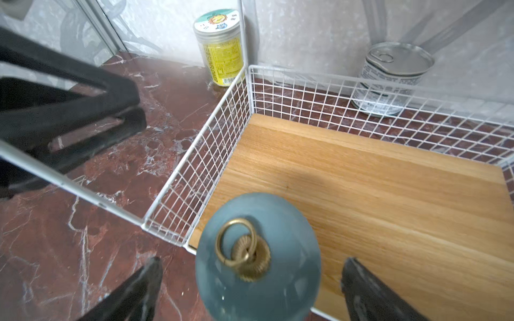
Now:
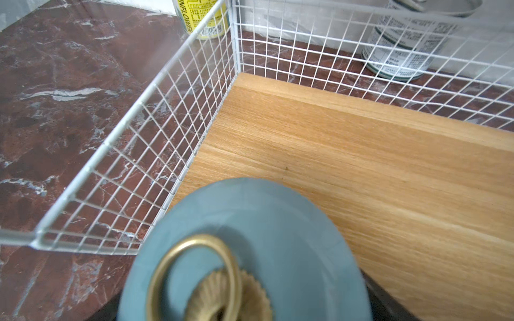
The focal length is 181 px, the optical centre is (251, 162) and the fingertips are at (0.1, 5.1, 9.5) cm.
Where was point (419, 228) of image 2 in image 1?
[386, 232]
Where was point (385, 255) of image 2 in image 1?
[359, 251]
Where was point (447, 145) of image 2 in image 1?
[413, 170]
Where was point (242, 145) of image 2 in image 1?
[255, 169]
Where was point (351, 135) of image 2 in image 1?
[337, 162]
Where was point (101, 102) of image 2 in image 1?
[151, 136]
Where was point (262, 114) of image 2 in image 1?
[270, 146]
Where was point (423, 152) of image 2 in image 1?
[393, 175]
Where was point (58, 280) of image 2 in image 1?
[127, 263]
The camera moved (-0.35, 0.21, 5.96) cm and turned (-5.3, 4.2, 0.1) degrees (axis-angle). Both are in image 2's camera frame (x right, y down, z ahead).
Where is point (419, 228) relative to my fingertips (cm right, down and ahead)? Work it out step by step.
In image 1: (386, 232)
Lens distortion: small
Without the rotation = (386, 232) rotated by (5.3, -4.2, -0.1) degrees = (363, 210)
Shift in x = 363 - 419 = -56 px
Pixels from centre = 363 - 251 = 112 px
Depth = (focal length * move right - pixels from centre * move ahead) / shift = (181 * (-0.35) - 112 * 5.96) / (-56) = (-63.35 - 667.52) / (-56) = -730.87 / (-56) = 13.1 cm
Right of the camera ≈ 12.2 cm
Down from the camera ≈ 4.5 cm
Offset = (right, down, depth) - fingertips = (12.2, 4.5, 13.1) - (0.1, 5.1, 9.5) = (12.1, -0.6, 3.6) cm
Would the fingertips close on that exact spot? no
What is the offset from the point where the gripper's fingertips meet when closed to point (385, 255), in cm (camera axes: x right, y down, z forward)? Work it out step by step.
In image 1: (359, 251)
Lens distortion: small
Without the rotation = (359, 251) rotated by (5.3, -4.2, -0.1) degrees = (338, 228)
Shift in x = 338 - 385 = -47 px
Pixels from centre = 338 - 251 = 87 px
Depth = (focal length * move right - pixels from centre * move ahead) / shift = (181 * (-0.35) - 87 * 5.96) / (-47) = (-63.35 - 518.52) / (-47) = -581.87 / (-47) = 12.4 cm
Right of the camera ≈ 9.3 cm
Down from the camera ≈ 6.0 cm
Offset = (right, down, depth) - fingertips = (9.3, 6.0, 12.4) - (0.1, 5.1, 9.5) = (9.2, 0.9, 2.9) cm
Would the fingertips close on that exact spot? no
